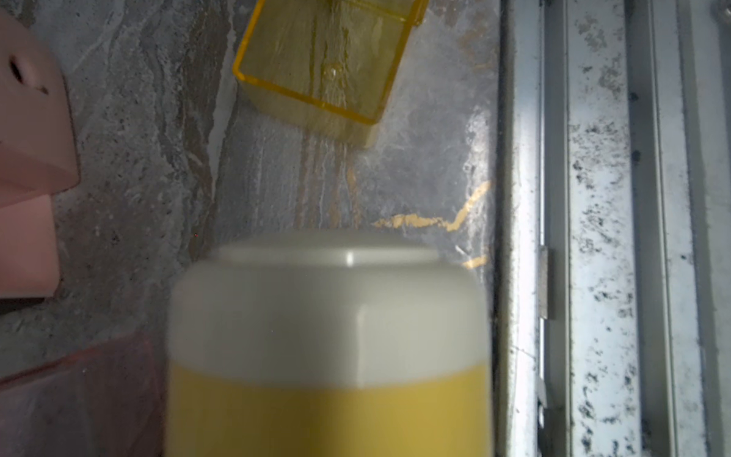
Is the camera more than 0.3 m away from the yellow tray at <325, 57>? no
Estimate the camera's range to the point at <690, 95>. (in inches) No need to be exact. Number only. 6
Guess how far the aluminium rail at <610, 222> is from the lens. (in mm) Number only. 137
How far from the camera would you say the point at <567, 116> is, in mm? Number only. 140
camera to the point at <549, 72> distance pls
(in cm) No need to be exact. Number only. 14
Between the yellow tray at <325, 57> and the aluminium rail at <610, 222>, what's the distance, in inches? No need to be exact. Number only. 4
